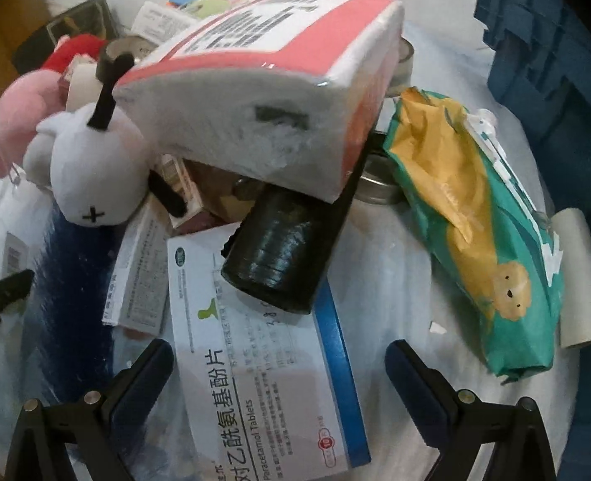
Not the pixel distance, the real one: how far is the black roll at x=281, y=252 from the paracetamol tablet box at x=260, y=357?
4.2 cm.
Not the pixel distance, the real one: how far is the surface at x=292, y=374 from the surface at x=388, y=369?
4.4 cm.
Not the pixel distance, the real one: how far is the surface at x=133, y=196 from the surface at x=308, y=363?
10.5 cm.
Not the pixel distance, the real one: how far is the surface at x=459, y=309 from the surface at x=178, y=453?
16.1 cm.
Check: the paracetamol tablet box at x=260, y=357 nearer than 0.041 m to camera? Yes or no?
No.
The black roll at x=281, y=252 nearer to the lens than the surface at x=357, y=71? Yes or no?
No.
